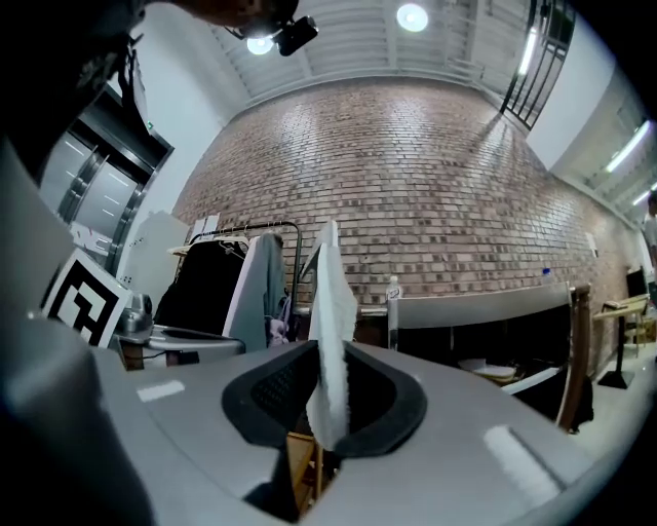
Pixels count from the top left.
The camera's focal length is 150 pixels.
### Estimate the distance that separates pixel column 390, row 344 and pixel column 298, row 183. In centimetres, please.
131.8

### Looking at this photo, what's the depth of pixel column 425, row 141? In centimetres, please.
111.3

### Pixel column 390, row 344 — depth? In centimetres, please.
35.6

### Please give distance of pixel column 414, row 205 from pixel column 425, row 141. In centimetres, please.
86.3

